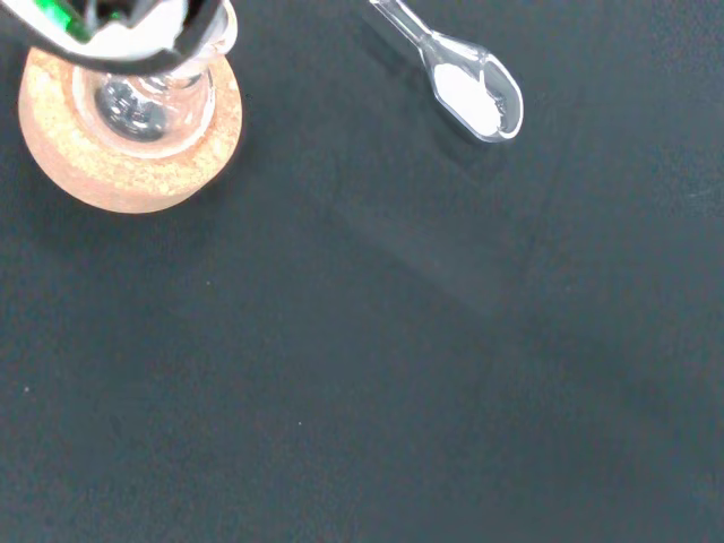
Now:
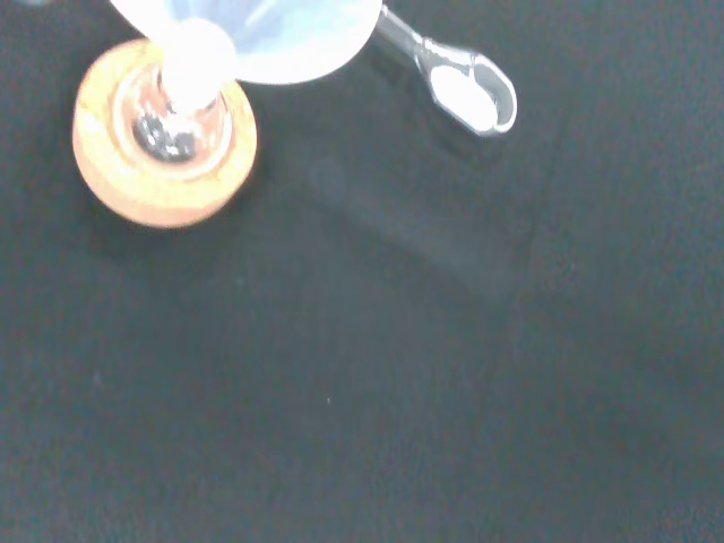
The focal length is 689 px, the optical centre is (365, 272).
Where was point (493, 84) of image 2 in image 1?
[501, 87]
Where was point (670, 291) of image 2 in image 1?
[661, 324]
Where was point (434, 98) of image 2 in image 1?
[437, 95]
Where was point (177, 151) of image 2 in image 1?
[146, 126]
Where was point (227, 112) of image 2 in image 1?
[211, 88]
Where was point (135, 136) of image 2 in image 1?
[97, 104]
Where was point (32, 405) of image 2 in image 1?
out of view
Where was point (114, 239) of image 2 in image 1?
[62, 223]
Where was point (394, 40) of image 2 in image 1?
[398, 26]
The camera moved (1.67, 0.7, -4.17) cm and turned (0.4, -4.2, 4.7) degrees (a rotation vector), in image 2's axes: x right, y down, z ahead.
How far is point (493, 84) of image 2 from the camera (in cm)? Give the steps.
In image 1: (501, 87)
Lens distortion: small
Without the rotation = (501, 87) rotated by (-0.4, 4.2, -4.7) degrees = (538, 76)
Shift in x = 538 - 493 = 45 px
Pixels from centre = 538 - 365 = 173 px
Depth = (focal length * move right - pixels from centre * move ahead) / shift = (689 * 1.67 - 173 * (-4.17)) / 45 = (1150.63 - (-721.41)) / 45 = 1872.04 / 45 = 41.6 cm
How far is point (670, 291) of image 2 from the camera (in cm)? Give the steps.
In image 1: (661, 324)
Lens distortion: small
Without the rotation = (661, 324) rotated by (-0.4, 4.2, -4.7) degrees = (727, 303)
Shift in x = 727 - 670 = 57 px
Pixels from centre = 727 - 365 = 362 px
Depth = (focal length * move right - pixels from centre * move ahead) / shift = (689 * 1.67 - 362 * (-4.17)) / 57 = (1150.63 - (-1509.54)) / 57 = 2660.17 / 57 = 46.7 cm
